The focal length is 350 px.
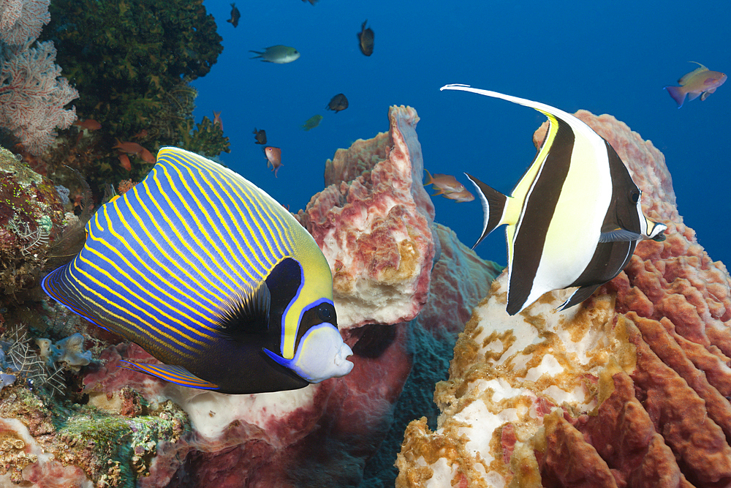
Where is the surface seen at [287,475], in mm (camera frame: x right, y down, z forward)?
(-471, 1397, 2133)

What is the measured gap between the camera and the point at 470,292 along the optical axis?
3941 mm

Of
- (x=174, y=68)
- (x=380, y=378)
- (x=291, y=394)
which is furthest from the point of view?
(x=174, y=68)

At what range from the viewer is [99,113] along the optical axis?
4.80 m

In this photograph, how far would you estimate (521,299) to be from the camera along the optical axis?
47.6 inches

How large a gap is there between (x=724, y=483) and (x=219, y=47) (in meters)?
7.81

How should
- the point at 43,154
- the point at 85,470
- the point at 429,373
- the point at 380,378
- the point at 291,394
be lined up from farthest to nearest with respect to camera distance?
the point at 43,154, the point at 429,373, the point at 380,378, the point at 291,394, the point at 85,470

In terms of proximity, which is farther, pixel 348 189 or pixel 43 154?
pixel 43 154

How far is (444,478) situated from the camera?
54.5 inches

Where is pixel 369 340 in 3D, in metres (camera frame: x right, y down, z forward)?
(0.03, 0.70, 2.57)

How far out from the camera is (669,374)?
1186 millimetres

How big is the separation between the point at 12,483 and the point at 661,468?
6.14 feet

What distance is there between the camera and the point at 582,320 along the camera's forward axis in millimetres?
1568

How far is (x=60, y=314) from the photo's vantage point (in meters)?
1.84

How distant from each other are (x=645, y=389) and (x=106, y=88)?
21.6 feet

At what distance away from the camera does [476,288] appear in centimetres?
407

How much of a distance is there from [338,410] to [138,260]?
1822 mm

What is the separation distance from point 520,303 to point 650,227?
452mm

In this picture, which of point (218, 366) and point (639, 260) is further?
point (639, 260)

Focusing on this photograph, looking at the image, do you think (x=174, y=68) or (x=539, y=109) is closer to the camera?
(x=539, y=109)

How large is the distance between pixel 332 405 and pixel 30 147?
4.00m

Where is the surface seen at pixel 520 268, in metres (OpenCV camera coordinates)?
(0.53, 0.08, 1.20)

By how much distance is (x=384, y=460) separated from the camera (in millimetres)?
2729
